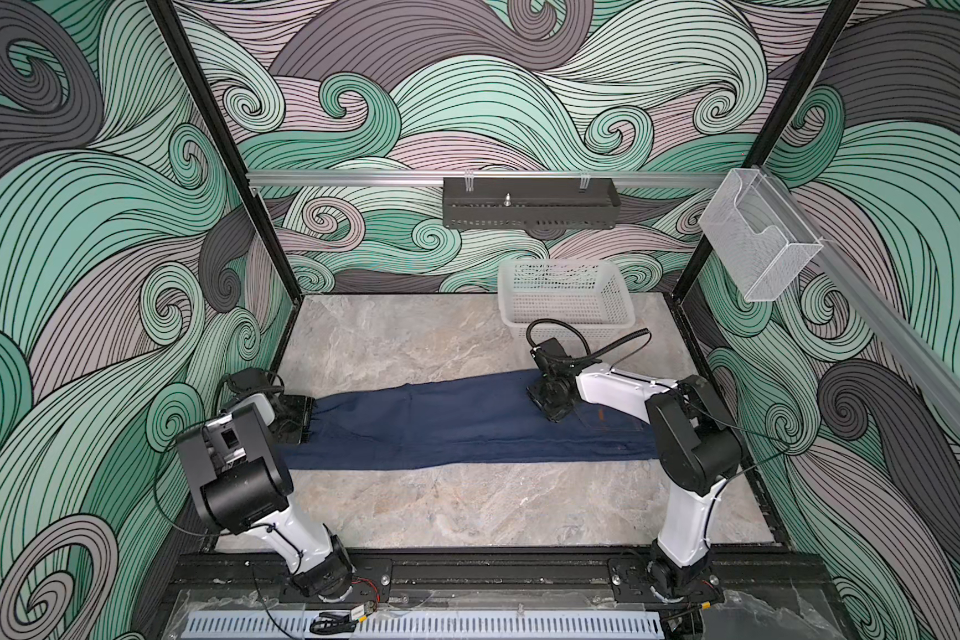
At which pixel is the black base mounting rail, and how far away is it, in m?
(405, 579), 0.758 m
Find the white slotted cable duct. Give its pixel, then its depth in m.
(264, 624), 0.707 m
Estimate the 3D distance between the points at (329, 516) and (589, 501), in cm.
54.2
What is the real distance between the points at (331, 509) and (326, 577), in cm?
16.1
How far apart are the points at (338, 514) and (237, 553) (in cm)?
19.8
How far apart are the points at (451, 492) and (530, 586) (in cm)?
22.9
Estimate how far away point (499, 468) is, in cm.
89.6
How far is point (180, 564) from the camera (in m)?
0.775
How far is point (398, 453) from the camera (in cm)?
90.8
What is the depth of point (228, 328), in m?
0.947
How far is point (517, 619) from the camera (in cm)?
71.5
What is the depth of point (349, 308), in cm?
121.6
